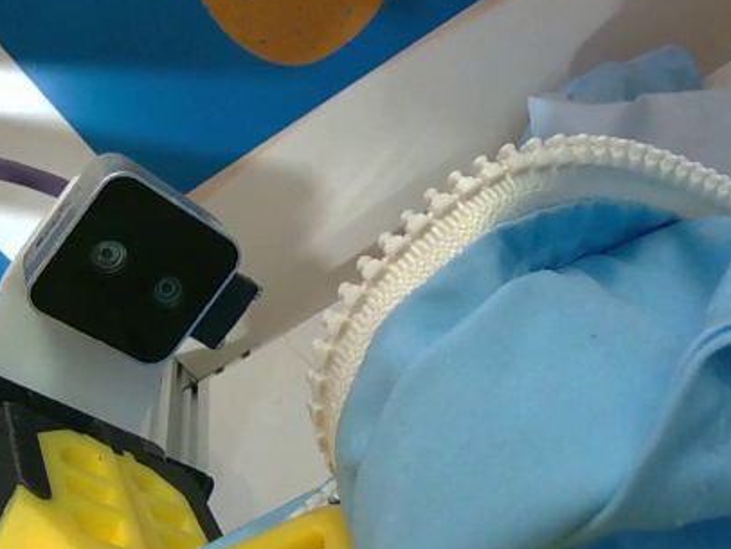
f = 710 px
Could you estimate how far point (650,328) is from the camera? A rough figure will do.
3in.

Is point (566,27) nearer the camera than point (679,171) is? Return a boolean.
False

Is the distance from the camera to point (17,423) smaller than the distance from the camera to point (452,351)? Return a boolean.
False

